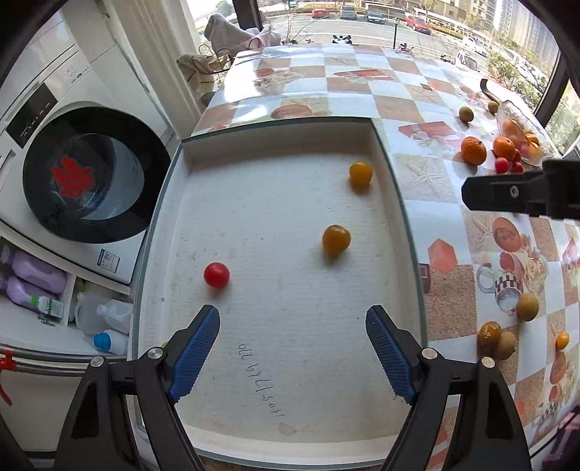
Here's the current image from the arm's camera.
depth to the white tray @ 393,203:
16.5 centimeters.
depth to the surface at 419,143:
21.5 centimeters.
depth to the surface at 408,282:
14.3 centimeters.
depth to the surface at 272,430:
12.7 centimeters.
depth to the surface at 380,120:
23.5 centimeters.
